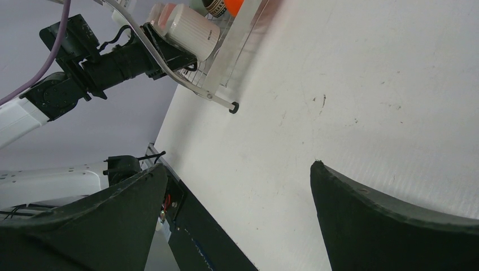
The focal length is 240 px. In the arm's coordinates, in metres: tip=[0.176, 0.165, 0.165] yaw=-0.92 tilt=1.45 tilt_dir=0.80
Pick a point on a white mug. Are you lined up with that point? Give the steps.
White mug: pixel (192, 31)
Where the gripper would land if lowered straight down: (363, 204)
Error right in the image ≈ -0.207 m
Error up in the image ≈ 0.367 m
Image right, in the arm's axes = (cos(yaw), sin(yaw)) = (cos(-0.92), sin(-0.92)) = (0.606, -0.796)
Image up, in the arm's axes = (-sin(yaw), cos(yaw)) = (0.796, 0.606)
Move = error right × image right + error up × image up = -0.207 × (0.606, -0.796) + 0.367 × (0.796, 0.606) = (0.167, 0.387) m
Target = tip + move = (0.176, 0.165) + (0.167, 0.387) = (0.343, 0.552) m
Distance to move = √(0.167² + 0.387²) = 0.421 m
Lined up (within 0.02 m)? 0.421 ≥ 0.02, so no
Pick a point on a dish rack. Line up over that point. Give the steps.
Dish rack: pixel (212, 75)
Where the gripper would land if lowered straight down: (363, 204)
Error right in the image ≈ -0.182 m
Error up in the image ≈ 0.252 m
Image right, in the arm's axes = (cos(yaw), sin(yaw)) = (cos(-0.92), sin(-0.92)) = (0.606, -0.796)
Image up, in the arm's axes = (-sin(yaw), cos(yaw)) = (0.796, 0.606)
Move = error right × image right + error up × image up = -0.182 × (0.606, -0.796) + 0.252 × (0.796, 0.606) = (0.090, 0.298) m
Target = tip + move = (0.176, 0.165) + (0.090, 0.298) = (0.266, 0.463) m
Distance to move = √(0.090² + 0.298²) = 0.311 m
Lined up before the move (within 0.02 m)? 0.311 ≥ 0.02, so no
